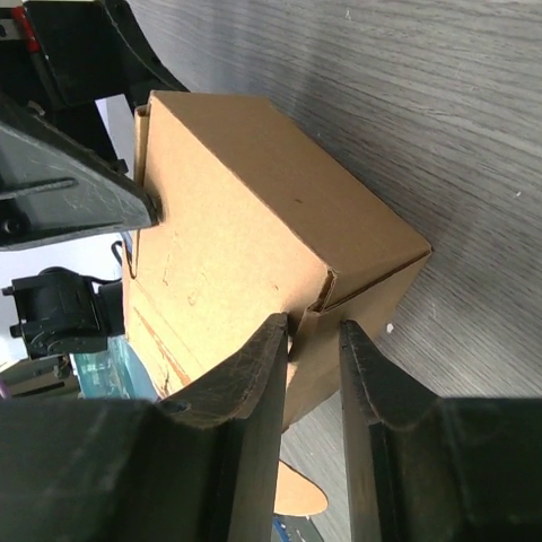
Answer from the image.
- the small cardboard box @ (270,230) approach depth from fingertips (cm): 1.7
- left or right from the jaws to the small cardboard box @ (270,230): left
